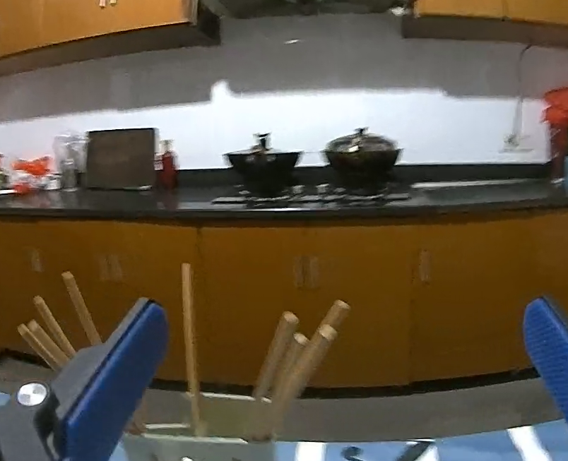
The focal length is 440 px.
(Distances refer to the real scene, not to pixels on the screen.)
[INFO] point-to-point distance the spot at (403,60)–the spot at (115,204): 4.6 ft
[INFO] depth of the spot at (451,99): 6.0 ft
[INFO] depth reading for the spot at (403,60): 6.0 ft
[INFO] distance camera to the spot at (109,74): 6.6 ft
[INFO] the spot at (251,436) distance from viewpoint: 1.0 ft
